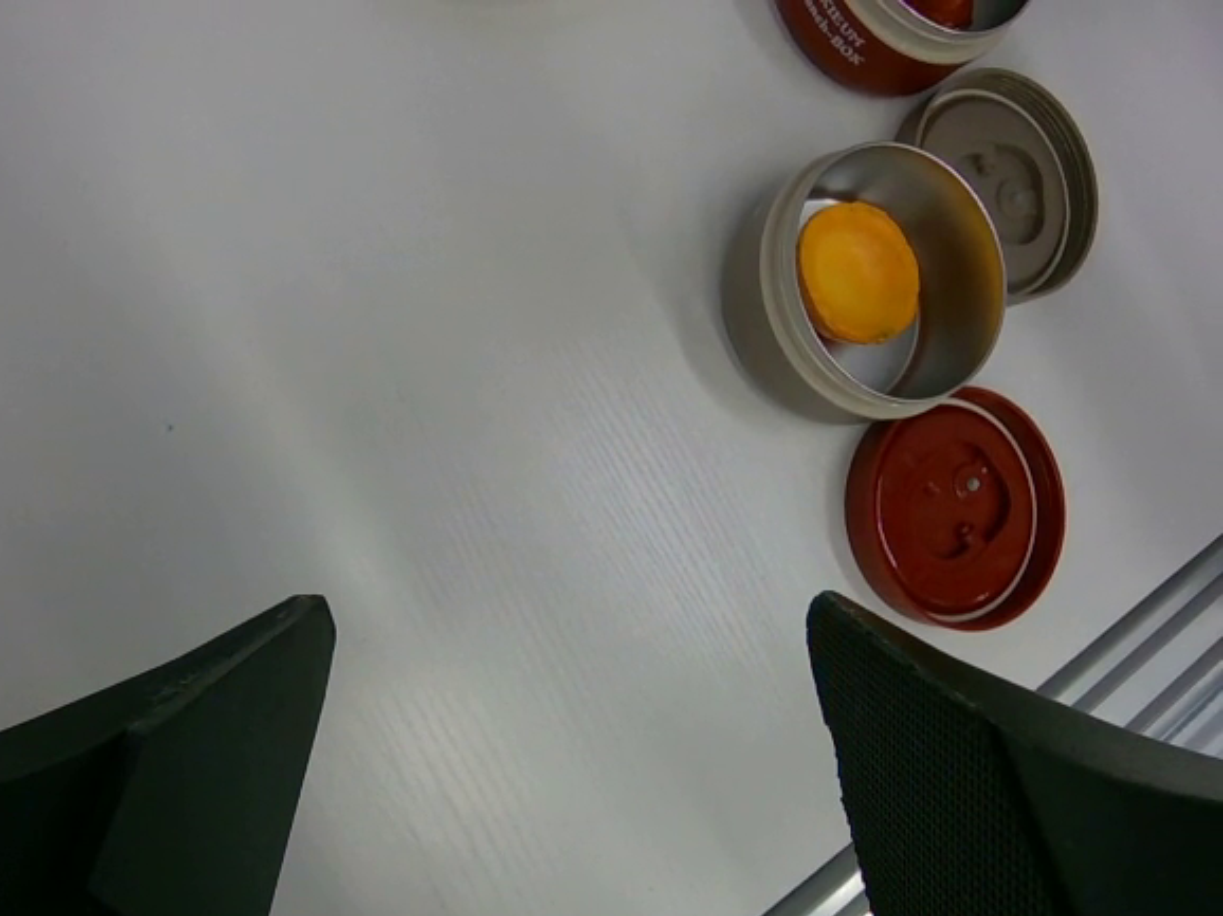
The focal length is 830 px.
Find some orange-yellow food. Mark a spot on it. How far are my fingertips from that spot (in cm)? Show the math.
Where the fingertips would meet: pixel (562, 615), depth ≈ 14.9 cm
Orange-yellow food: pixel (858, 263), depth ≈ 35.8 cm
Forward = object depth − fingertip depth = 35.8 − 14.9 = 20.9 cm
Right of the fingertips ≈ 13.0 cm
Down from the fingertips ≈ -12.6 cm
Distance = √(forward² + right² + down²) = √(20.9² + 13.0² + (-12.6)²) = 27.7 cm
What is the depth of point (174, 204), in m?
0.302
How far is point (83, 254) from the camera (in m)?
0.292
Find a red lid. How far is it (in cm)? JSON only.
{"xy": [957, 513], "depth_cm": 40.0}
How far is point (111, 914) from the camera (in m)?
0.080
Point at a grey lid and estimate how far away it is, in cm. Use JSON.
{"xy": [995, 125], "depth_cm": 41.8}
